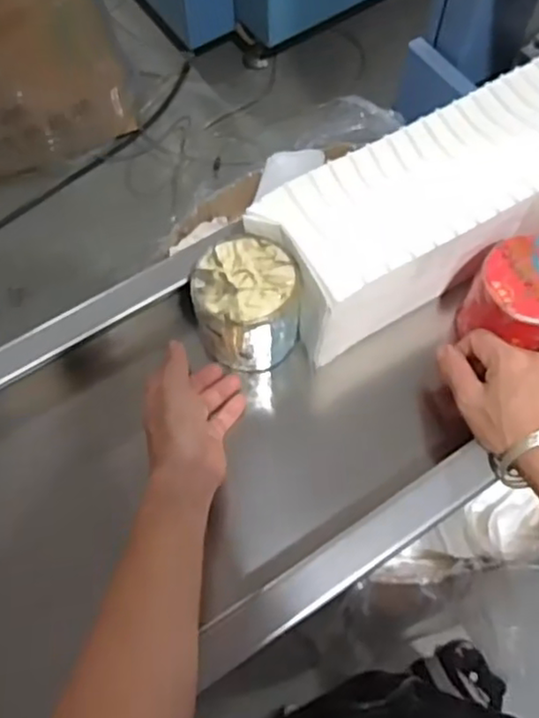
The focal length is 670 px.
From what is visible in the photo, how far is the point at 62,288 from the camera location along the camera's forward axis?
165.9 centimetres

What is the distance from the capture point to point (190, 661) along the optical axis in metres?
0.45

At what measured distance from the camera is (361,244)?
0.52m

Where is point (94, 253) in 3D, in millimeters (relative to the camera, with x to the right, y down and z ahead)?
(-445, -272, 1670)

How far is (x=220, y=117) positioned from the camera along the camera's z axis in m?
1.79

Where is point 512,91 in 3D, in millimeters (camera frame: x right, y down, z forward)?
(217, -241, 589)

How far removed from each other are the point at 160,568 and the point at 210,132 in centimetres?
153.7

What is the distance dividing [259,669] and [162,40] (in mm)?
1706

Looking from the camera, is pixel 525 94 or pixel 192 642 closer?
pixel 192 642

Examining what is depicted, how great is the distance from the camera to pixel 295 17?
1700 mm

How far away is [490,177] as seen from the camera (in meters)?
0.55

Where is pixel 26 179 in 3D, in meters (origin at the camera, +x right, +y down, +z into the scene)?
(-0.667, -0.496, 1.781)

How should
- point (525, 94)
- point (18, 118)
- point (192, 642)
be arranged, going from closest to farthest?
point (192, 642) → point (525, 94) → point (18, 118)

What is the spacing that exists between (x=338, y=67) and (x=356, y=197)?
158.2 centimetres

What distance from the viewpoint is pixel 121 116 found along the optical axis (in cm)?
166.1

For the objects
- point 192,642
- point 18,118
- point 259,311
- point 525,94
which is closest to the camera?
point 192,642

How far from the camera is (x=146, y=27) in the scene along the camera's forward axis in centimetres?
197.7

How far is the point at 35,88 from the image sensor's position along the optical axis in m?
1.45

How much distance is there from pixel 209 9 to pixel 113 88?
39.5 centimetres

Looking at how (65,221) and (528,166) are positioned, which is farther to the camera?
(65,221)

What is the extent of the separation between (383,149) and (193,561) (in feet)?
1.19

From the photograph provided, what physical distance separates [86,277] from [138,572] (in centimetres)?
133.1
